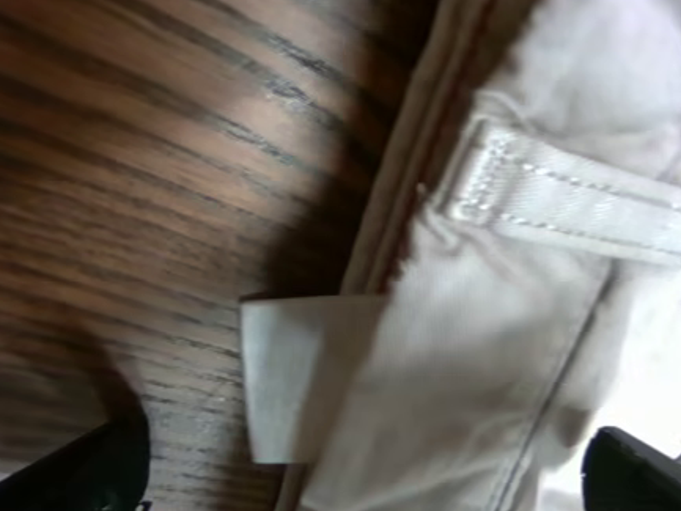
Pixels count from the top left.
Taking 11 centimetres as the threshold, is the point at [73, 279] beyond it from the camera?
1. Yes
2. No
Answer:
2. No
Tell me the distance from the camera to the point at [634, 84].
1. 2 centimetres
2. 3 centimetres
3. 8 centimetres
4. 5 centimetres
Answer:
3. 8 centimetres
Distance from the point at [79, 131] to the point at [219, 198]? Use centimetres. No need to be exact.
Answer:
2 centimetres
How far back from the lens is the point at [645, 458]?
1. 7 centimetres
2. 15 centimetres
Answer:
1. 7 centimetres
What distance is the point at [219, 198] from the camera at?
1. 8 centimetres
2. 14 centimetres
Answer:
1. 8 centimetres
depth from camera for the point at [136, 257]
1. 13 centimetres
2. 19 centimetres
3. 6 centimetres
4. 8 centimetres
Answer:
4. 8 centimetres
I want to know how far the point at [65, 128] is from the point at [634, 84].
1. 5 centimetres
2. 8 centimetres
3. 13 centimetres
4. 4 centimetres
Answer:
2. 8 centimetres
How far off is the point at [65, 128] from whoever took this picture?
1. 7 centimetres
2. 12 centimetres
Answer:
1. 7 centimetres
